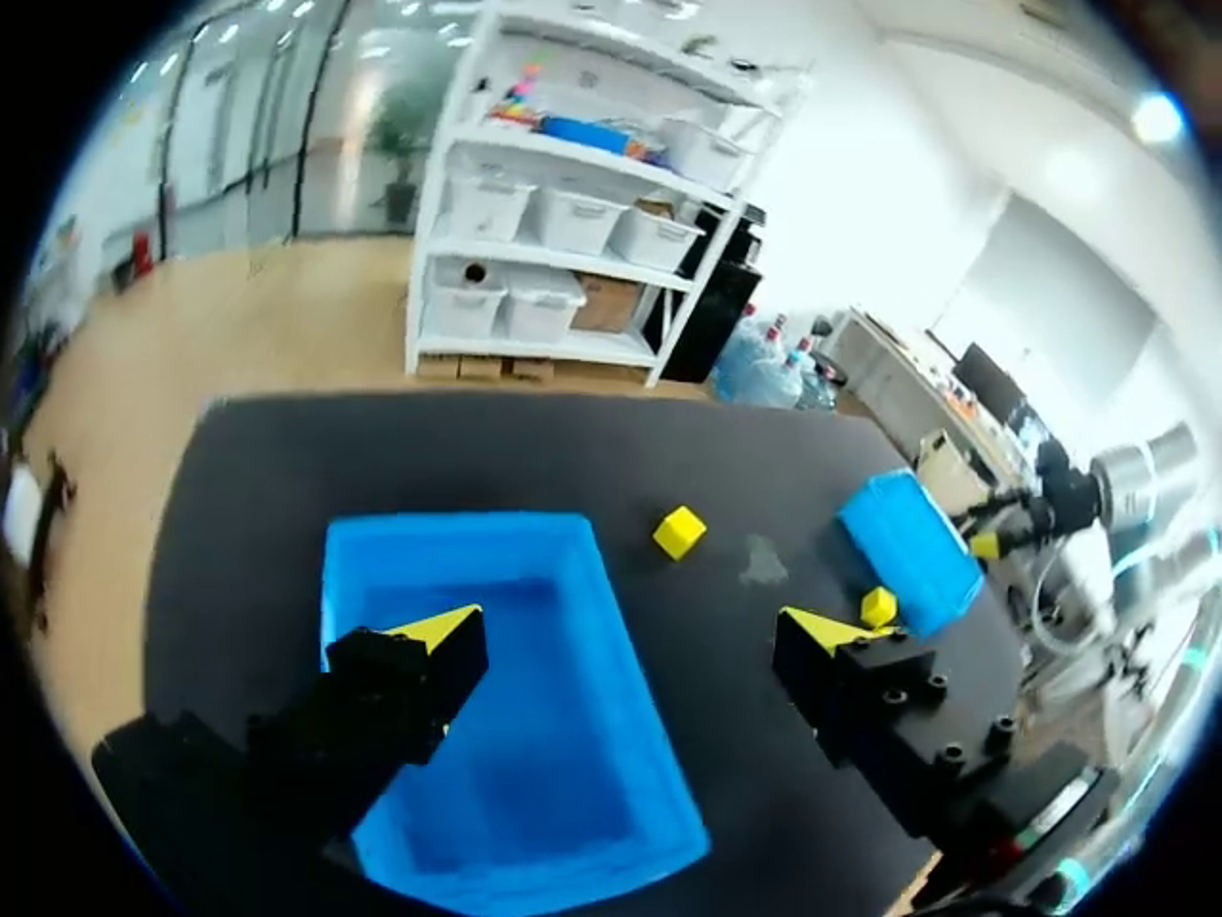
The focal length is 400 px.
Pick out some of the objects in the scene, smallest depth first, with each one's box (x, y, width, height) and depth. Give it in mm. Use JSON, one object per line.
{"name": "yellow cube", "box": [653, 506, 53, 56], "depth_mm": 349}
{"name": "yellow cube", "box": [861, 586, 36, 43], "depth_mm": 366}
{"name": "blue plastic tray", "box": [840, 470, 143, 168], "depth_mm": 525}
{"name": "white metal shelf", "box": [453, 124, 280, 86], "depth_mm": 865}
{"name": "white plastic storage bin", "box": [449, 172, 88, 69], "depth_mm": 1047}
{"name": "white plastic storage bin", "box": [663, 118, 84, 73], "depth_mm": 1097}
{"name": "white plastic storage bin", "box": [537, 185, 91, 69], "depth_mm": 1200}
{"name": "white metal shelf", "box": [426, 218, 267, 74], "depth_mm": 1200}
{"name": "white plastic storage bin", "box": [424, 258, 82, 80], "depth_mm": 1275}
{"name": "white plastic storage bin", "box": [611, 208, 94, 65], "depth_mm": 1341}
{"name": "white plastic storage bin", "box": [506, 266, 80, 76], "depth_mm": 1393}
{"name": "cardboard box", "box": [458, 355, 44, 25], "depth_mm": 1479}
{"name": "cardboard box", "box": [571, 273, 71, 59], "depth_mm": 1652}
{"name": "white metal shelf", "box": [418, 321, 239, 48], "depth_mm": 1771}
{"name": "white desk", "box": [825, 311, 208, 176], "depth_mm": 2735}

